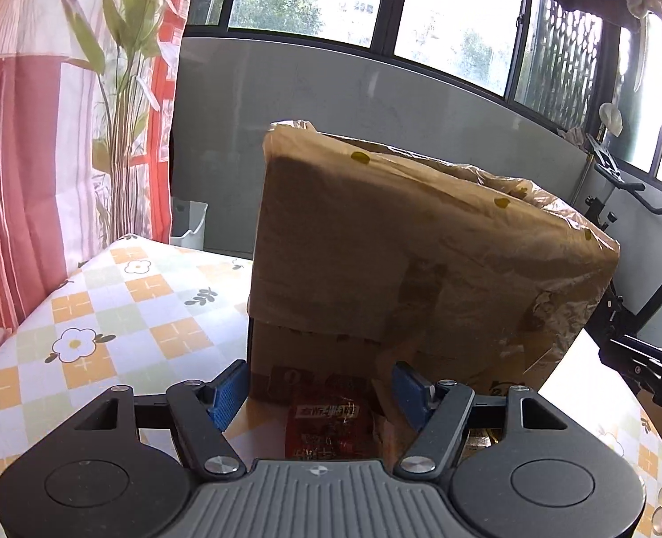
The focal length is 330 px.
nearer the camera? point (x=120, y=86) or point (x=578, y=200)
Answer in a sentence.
The closer one is point (x=120, y=86).
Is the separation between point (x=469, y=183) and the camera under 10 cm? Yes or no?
No
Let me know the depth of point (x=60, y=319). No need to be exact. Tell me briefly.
About 30 cm from the camera.
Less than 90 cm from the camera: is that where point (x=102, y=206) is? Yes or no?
Yes
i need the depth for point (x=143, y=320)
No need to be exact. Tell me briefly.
Around 34 cm.
